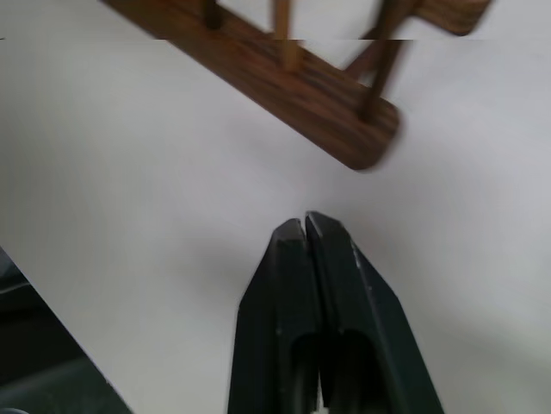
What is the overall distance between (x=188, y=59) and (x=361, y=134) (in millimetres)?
101

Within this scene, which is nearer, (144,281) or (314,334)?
(314,334)

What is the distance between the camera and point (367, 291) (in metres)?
0.065

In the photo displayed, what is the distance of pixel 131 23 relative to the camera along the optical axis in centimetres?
19.8

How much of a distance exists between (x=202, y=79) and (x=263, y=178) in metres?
0.066

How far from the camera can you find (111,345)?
13.6 cm

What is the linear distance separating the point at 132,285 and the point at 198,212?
0.137ft

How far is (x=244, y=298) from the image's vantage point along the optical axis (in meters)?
0.066

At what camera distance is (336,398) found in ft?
0.211

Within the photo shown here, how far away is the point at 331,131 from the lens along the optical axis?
158mm

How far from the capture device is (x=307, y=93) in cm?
16.4

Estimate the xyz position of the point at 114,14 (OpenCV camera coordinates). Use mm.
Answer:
(-94, -116, 203)

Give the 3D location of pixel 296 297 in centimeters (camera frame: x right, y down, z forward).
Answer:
(0.5, 1.7, 6.3)

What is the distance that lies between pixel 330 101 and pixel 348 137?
20mm

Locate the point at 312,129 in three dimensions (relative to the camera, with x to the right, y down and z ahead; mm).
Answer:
(20, -36, 161)

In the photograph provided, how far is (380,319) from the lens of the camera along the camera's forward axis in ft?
0.201

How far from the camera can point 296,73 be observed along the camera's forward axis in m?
0.167

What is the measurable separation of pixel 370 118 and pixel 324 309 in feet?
0.379
